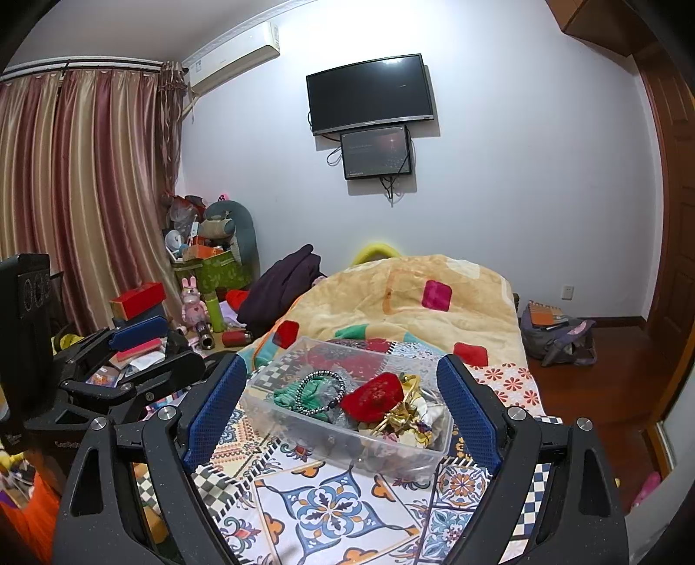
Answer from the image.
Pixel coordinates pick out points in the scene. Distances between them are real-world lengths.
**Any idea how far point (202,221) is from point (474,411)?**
~2203 mm

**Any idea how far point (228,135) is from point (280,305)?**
~1579 mm

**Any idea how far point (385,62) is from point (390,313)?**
~1407 mm

